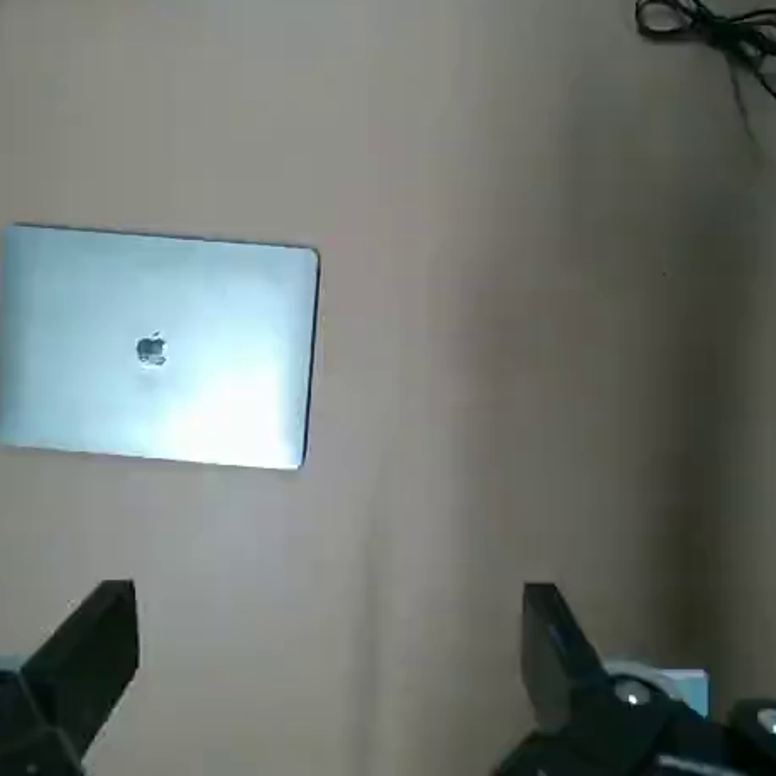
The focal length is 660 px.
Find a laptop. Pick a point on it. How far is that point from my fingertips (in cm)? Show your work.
Where the fingertips would meet: at (333, 592), depth ≈ 15.6 cm
Laptop: at (149, 345), depth ≈ 62.7 cm
Ahead = object depth - fingertip depth = 62.7 - 15.6 = 47.1 cm
Right of the fingertips ≈ -20.1 cm
Down from the fingertips ≈ -8.3 cm
Total distance = √(ahead² + right² + down²) = √(47.1² + (-20.1)² + (-8.3)²) = 51.9 cm
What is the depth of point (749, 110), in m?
0.61
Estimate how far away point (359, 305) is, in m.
0.63
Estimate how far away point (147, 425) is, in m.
0.63
